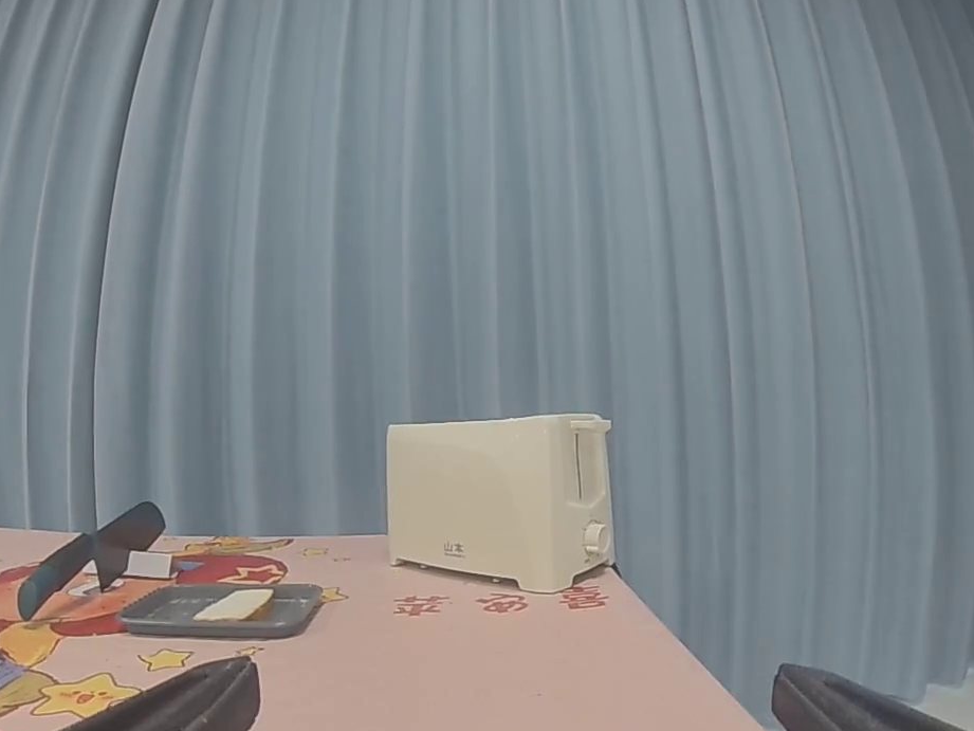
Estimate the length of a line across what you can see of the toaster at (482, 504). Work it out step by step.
Real size ~ 24.0 cm
Edge pixels: (387, 507), (609, 501)
Size in the image = sqrt((609 - 387)**2 + (507 - 501)**2) = 222 px
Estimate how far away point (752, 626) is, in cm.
131.7
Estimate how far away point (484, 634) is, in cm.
38.9
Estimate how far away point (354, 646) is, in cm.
36.6
